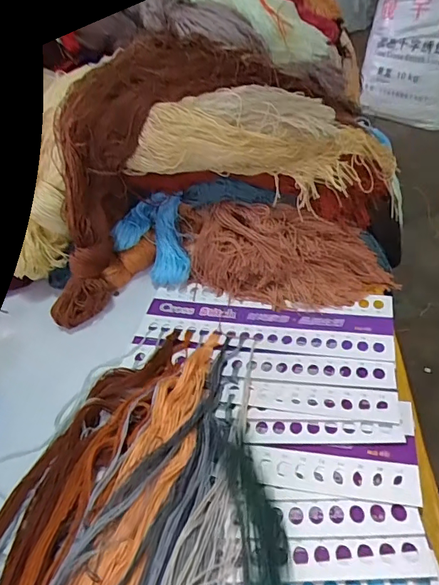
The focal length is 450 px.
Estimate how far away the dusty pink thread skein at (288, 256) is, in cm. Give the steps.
Edges: (191, 268), (392, 274)
Actual span ~ 20.4 cm
Span in the image = sqrt((392 - 191)**2 + (274 - 268)**2) = 201 px
Depth = focal length * actual span / span in the image = 450 * 20.4 / 201 = 45.7 cm
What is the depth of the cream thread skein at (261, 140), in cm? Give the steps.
Edges: (145, 119), (396, 169)
Actual span ~ 24.9 cm
Span in the image = sqrt((396 - 145)**2 + (169 - 119)**2) = 256 px
Depth = focal length * actual span / span in the image = 450 * 24.9 / 256 = 43.8 cm
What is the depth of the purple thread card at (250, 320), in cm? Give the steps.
Edges: (148, 307), (394, 329)
Actual span ~ 24.1 cm
Span in the image = sqrt((394 - 148)**2 + (329 - 307)**2) = 247 px
Depth = focal length * actual span / span in the image = 450 * 24.1 / 247 = 43.9 cm
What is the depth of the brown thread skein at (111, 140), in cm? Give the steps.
Edges: (52, 316), (294, 76)
Actual span ~ 34.2 cm
Span in the image = sqrt((294 - 52)**2 + (316 - 76)**2) = 341 px
Depth = focal length * actual span / span in the image = 450 * 34.2 / 341 = 45.1 cm
